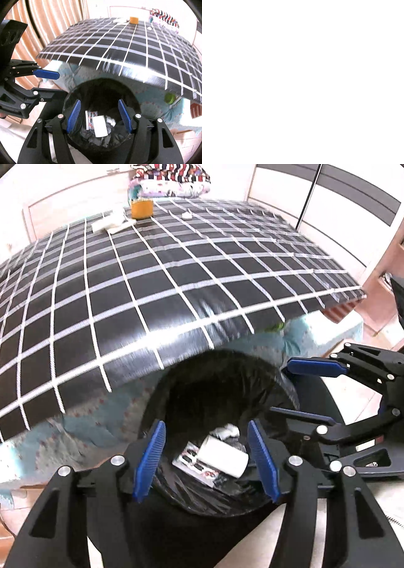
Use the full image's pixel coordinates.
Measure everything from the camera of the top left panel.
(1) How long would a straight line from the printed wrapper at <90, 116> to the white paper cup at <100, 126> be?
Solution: 5.8 centimeters or so.
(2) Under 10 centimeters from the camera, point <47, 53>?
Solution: no
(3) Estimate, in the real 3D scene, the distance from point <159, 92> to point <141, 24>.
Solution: ~37.0 centimeters
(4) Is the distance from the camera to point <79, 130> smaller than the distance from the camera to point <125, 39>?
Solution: no
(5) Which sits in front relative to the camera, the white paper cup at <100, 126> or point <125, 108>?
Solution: I'd say point <125, 108>.
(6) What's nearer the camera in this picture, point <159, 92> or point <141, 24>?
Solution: It looks like point <141, 24> is nearer.
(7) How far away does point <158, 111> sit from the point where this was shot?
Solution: Depth: 28.6 centimeters.
